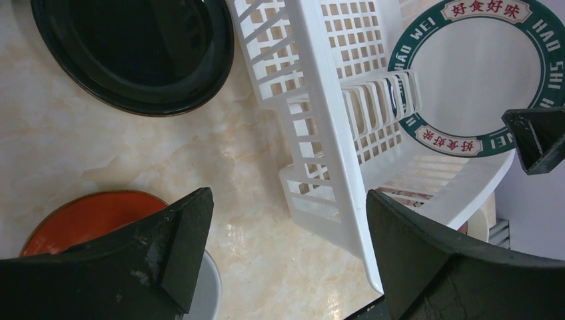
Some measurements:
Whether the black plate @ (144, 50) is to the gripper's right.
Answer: No.
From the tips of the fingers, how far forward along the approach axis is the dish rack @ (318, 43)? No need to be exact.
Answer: 9 centimeters.
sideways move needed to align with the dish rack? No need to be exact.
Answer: 2 centimeters to the right.
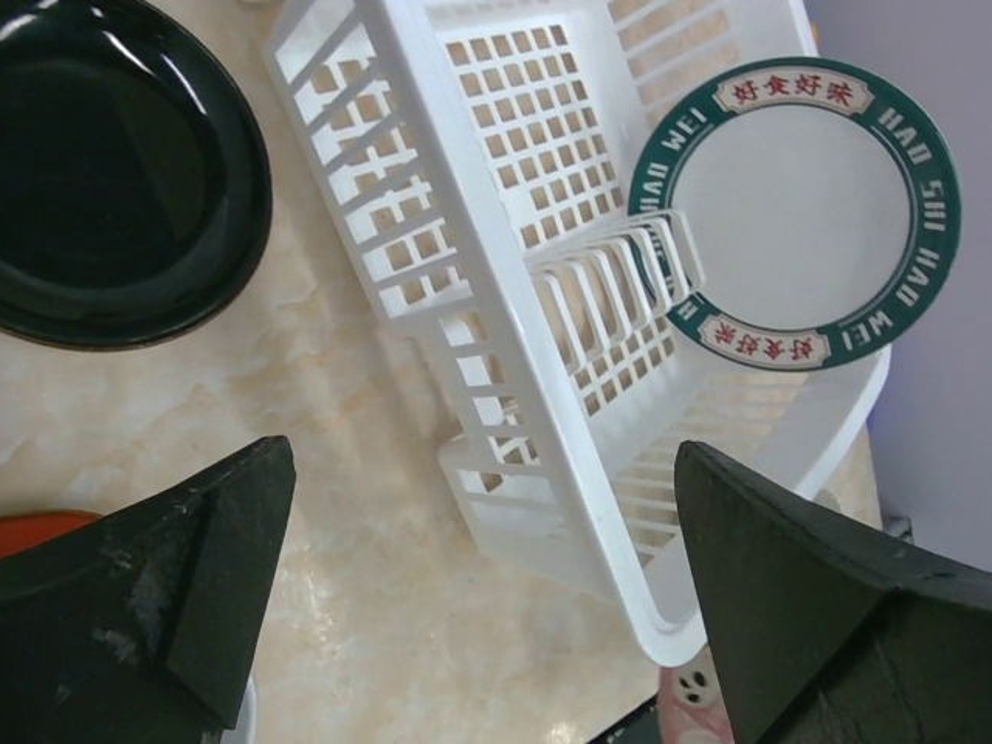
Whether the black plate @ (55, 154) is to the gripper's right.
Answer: No.
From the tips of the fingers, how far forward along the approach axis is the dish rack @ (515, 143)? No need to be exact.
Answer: 31 centimeters.
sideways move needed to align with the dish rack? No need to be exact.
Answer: 2 centimeters to the right.
